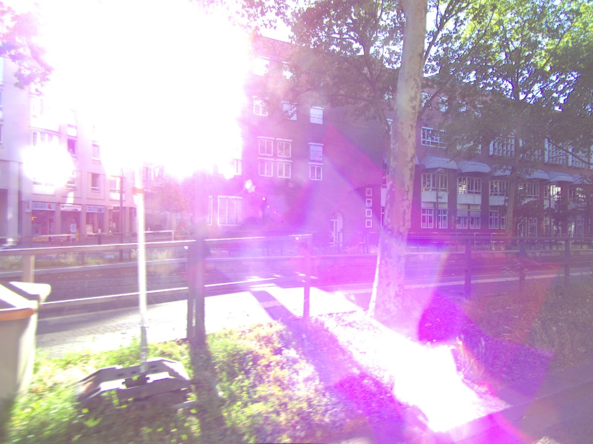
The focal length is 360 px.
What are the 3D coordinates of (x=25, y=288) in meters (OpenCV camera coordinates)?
(-6.19, 1.47, 8.18)

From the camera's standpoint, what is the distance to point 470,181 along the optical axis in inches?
1678

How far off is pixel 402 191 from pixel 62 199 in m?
35.7

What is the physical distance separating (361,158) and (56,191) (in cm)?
2796

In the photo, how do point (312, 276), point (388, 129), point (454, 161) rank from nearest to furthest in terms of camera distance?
point (388, 129), point (312, 276), point (454, 161)

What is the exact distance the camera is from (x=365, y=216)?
3654cm

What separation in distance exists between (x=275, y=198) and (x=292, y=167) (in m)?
3.19

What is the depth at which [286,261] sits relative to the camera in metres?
14.0

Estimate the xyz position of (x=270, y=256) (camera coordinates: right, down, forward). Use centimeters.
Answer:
(-99, 124, 1366)

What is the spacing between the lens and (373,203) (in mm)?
36957

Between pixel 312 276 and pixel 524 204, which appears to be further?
pixel 524 204

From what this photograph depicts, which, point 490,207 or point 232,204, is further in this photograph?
point 490,207

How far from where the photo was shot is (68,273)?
10.5 metres

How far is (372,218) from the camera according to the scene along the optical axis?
36.9 m

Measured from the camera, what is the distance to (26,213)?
2989cm

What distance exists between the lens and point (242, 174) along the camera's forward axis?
101ft

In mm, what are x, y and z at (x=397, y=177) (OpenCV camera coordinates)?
(1352, -570, 4910)

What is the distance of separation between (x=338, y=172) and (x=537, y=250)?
18.0 meters

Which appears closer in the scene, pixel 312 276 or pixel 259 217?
pixel 312 276

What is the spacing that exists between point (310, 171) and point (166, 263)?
1070 inches

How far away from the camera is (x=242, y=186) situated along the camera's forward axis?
101 ft

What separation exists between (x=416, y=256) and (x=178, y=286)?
1196 cm

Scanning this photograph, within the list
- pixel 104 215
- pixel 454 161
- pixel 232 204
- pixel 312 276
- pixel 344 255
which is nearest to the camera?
pixel 312 276
